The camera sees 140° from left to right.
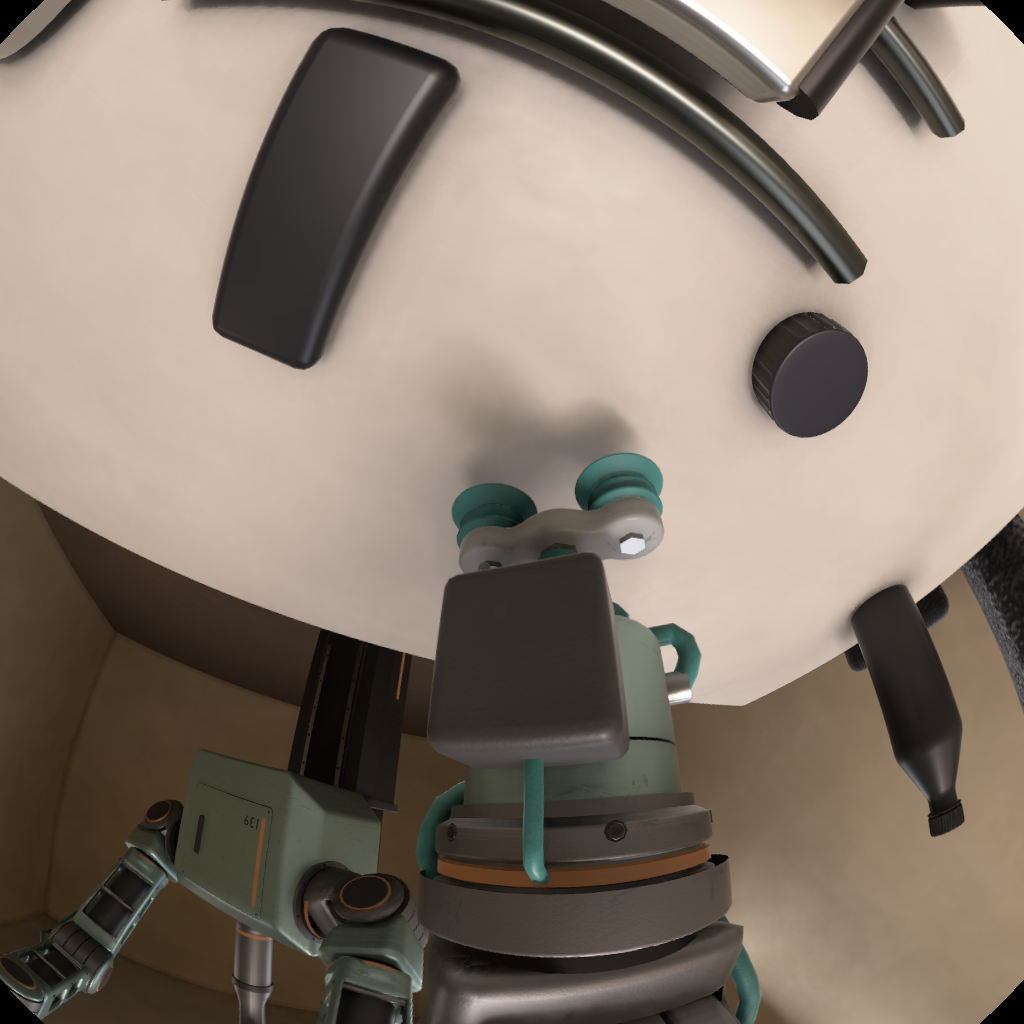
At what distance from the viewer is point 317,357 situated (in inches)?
5.30

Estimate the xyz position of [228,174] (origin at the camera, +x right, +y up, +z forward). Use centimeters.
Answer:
(-10.1, 12.0, 8.9)

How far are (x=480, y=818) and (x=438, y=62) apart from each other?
0.180 metres

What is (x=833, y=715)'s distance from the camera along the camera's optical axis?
122.1 centimetres

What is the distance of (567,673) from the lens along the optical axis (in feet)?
0.198

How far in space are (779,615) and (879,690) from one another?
0.445ft

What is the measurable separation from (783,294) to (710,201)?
0.156 feet

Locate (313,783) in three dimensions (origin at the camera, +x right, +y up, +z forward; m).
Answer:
(-0.279, -0.382, 0.456)

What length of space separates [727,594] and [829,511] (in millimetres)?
95

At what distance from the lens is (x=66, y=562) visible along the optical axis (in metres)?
1.750

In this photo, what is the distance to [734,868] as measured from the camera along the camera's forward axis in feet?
4.034

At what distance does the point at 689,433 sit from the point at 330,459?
166 millimetres

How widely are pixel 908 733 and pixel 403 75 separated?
1.587 ft

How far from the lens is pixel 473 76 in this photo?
0.249ft

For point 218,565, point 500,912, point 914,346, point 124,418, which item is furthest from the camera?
point 218,565

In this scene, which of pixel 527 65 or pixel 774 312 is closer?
pixel 527 65

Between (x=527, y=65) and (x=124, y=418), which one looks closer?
(x=527, y=65)

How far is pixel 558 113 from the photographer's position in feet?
0.280

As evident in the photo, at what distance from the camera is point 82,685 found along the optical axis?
199.5 cm

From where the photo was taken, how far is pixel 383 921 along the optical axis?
28.4cm

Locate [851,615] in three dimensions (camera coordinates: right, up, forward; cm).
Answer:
(33.6, -10.2, 30.9)

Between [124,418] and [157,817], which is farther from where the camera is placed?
[157,817]

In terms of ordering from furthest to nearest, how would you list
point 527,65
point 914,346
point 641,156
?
1. point 914,346
2. point 641,156
3. point 527,65
